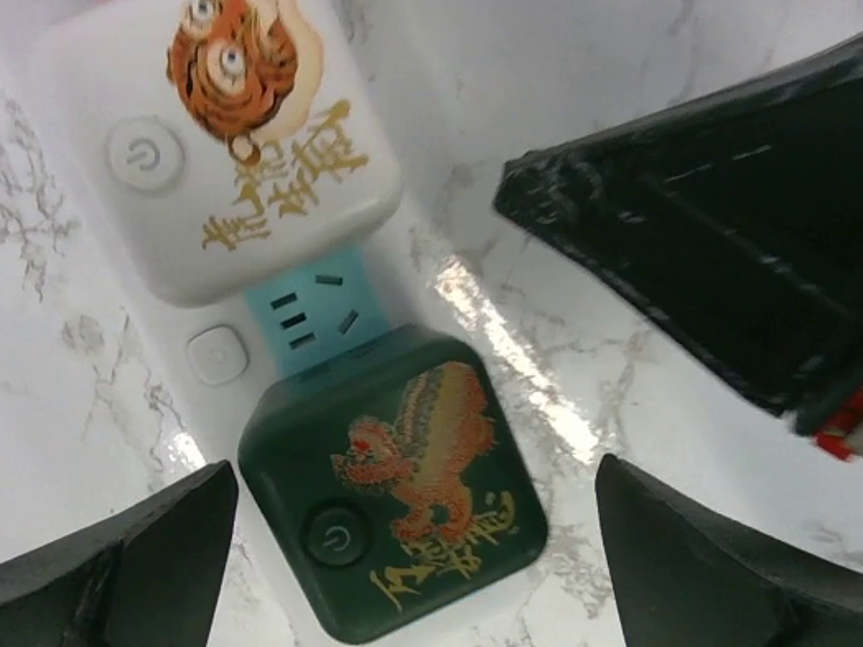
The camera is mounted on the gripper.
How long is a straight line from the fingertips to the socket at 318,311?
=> Roughly 61 mm.
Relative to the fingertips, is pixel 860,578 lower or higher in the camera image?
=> Lower.
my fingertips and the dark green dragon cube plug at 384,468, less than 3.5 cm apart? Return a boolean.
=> True
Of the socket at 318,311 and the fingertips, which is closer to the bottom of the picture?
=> The fingertips.
